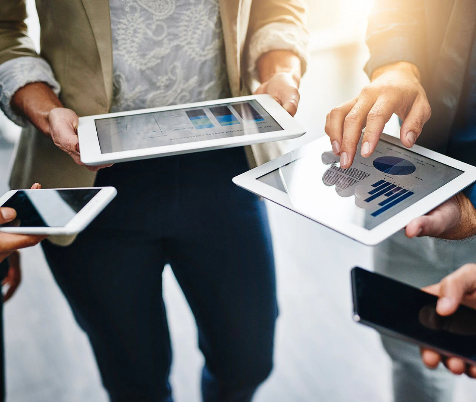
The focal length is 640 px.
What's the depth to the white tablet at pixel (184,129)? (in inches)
I'd estimate 29.1 in.
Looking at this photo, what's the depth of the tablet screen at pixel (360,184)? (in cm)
Maybe 69.4 cm.
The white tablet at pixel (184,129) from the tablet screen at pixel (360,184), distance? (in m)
They're about 0.212 m apart.
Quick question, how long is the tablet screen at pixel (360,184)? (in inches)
My estimate is 8.8 in.
